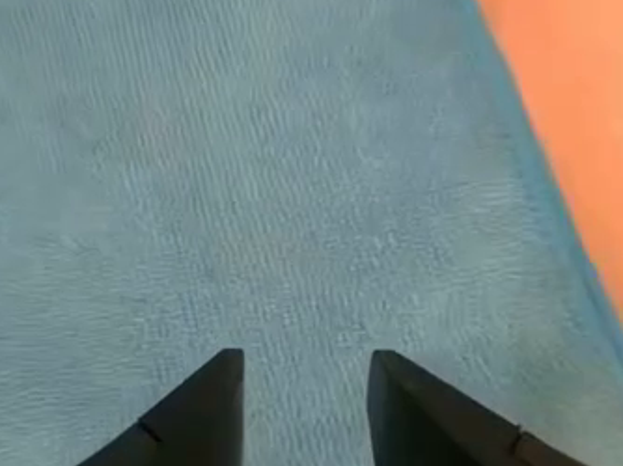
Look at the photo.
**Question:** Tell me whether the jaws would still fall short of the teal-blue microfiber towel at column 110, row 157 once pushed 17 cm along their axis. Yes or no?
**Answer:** No

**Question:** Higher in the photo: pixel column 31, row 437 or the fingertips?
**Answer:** In the photo, the fingertips appear higher than pixel column 31, row 437.

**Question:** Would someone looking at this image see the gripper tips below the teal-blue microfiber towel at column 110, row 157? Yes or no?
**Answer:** Yes.

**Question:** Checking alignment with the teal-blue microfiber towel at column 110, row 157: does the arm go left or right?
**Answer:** Left, I think.

